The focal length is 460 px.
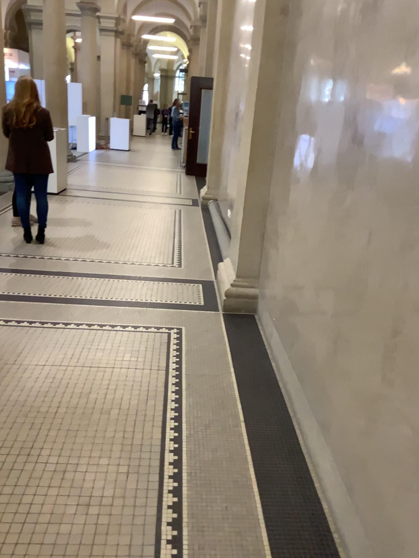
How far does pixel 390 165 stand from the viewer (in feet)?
4.95

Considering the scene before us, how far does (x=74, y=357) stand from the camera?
2854 mm

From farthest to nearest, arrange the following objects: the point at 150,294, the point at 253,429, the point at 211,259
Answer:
the point at 211,259 → the point at 150,294 → the point at 253,429

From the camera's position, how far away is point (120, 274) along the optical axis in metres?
4.27

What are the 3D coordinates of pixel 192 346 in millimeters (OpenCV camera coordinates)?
(-124, 467, 3119)

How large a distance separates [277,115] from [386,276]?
201 centimetres

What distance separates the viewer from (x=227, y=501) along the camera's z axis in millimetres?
1896

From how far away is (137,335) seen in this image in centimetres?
320

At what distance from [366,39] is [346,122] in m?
0.31

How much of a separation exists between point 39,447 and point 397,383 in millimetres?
1580

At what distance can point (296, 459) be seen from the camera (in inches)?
84.5

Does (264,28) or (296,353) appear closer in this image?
(296,353)

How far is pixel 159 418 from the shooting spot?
7.73ft

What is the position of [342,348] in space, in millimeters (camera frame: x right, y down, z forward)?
(527, 285, 1845)

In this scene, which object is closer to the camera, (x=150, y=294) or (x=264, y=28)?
(x=264, y=28)

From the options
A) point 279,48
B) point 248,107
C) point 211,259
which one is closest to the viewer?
point 279,48

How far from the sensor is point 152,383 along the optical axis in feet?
8.71

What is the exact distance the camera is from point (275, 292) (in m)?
3.10

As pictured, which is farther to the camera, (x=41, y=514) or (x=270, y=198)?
(x=270, y=198)

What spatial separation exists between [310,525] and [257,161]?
95.5 inches

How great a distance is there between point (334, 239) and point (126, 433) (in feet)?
4.37

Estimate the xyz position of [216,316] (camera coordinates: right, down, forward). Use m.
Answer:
(0.04, 0.30, 3.61)

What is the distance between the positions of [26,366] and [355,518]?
6.43 ft
